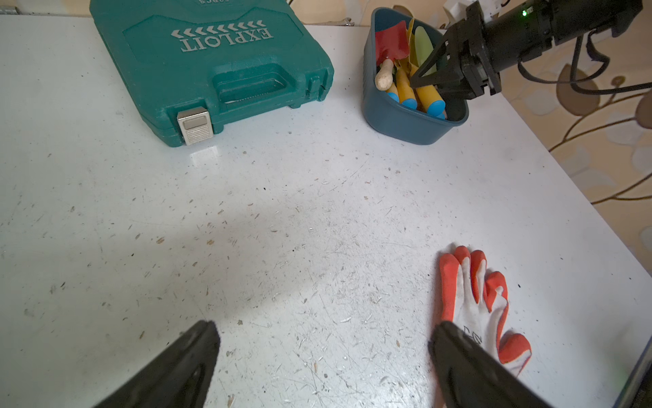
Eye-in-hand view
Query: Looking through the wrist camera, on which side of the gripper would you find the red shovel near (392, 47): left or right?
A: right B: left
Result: A
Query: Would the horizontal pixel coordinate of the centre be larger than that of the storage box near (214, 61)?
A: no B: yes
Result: B
